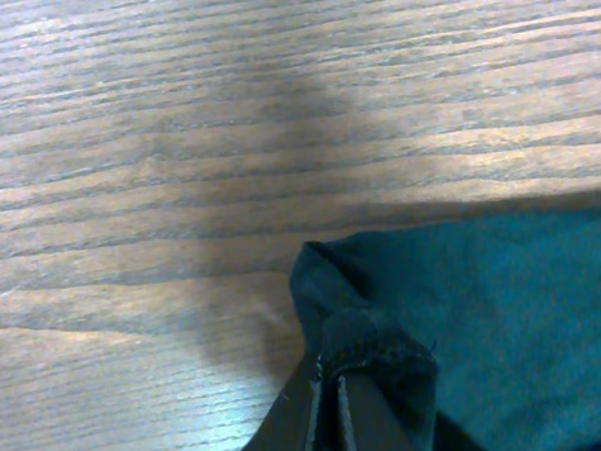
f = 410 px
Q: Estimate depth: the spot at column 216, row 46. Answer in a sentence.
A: I'd estimate 17.6 cm.
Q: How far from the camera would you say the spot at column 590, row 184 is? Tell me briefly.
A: 15.9 cm.
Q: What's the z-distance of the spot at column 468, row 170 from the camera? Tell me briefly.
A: 16.3 cm, roughly.
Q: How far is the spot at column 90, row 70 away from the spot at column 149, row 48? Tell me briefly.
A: ~2.6 cm
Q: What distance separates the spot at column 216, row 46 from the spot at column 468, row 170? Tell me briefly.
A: Around 11.7 cm.
